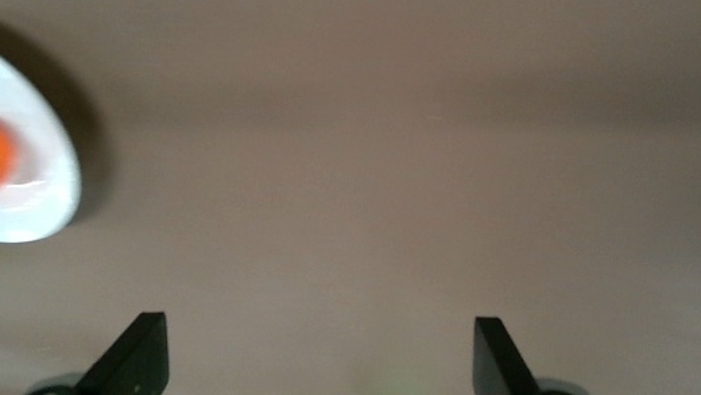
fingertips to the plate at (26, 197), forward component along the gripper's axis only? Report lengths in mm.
Around 327 mm forward.
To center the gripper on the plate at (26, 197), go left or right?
Should be left.
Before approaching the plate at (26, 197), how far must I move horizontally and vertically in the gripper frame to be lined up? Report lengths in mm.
You'd move 301 mm left and 34 mm down.
